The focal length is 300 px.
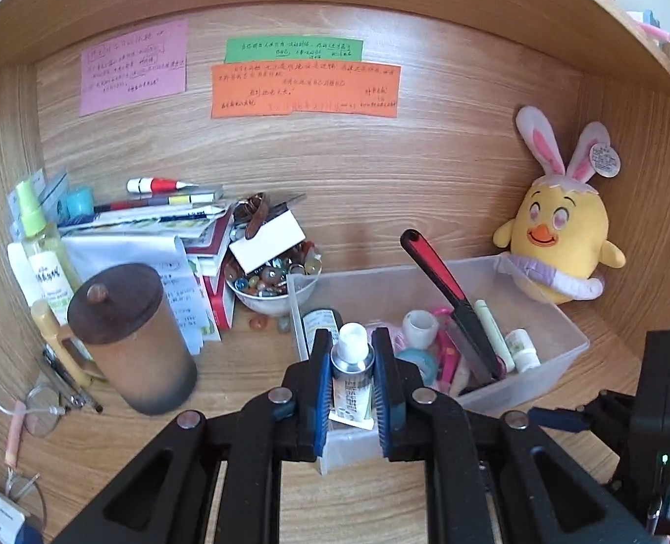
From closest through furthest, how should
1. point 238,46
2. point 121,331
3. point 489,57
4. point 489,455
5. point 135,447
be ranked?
point 489,455
point 121,331
point 135,447
point 238,46
point 489,57

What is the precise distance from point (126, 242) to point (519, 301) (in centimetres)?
39.4

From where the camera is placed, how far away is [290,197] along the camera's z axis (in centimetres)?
34.9

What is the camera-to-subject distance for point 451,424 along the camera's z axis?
0.212 ft

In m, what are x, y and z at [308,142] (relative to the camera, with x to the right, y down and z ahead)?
(-0.031, -0.145, 0.316)

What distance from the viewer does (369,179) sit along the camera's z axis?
0.353 m

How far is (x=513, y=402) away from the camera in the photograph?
8.89 inches

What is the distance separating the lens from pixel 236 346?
0.302 m

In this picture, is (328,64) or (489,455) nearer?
(489,455)

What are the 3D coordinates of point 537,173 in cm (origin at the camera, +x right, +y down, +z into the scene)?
(31.8, -15.5, 37.9)

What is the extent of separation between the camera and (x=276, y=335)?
31.9cm

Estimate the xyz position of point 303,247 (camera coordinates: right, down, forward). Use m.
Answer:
(-0.037, -0.028, 0.351)

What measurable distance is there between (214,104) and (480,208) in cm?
38.1

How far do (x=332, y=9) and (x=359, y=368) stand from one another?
1.085 ft

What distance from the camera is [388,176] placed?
355mm

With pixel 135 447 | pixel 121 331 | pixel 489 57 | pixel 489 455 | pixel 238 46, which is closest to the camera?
pixel 489 455

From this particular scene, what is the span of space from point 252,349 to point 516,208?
1.417 feet

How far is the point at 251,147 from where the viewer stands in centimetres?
30.8

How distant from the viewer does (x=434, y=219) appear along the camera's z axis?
40.0cm

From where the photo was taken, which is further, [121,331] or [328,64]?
[328,64]

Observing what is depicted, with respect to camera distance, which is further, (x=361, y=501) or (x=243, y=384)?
(x=243, y=384)

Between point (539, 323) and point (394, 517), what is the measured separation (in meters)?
0.243

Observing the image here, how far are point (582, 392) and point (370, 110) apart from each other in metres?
0.408
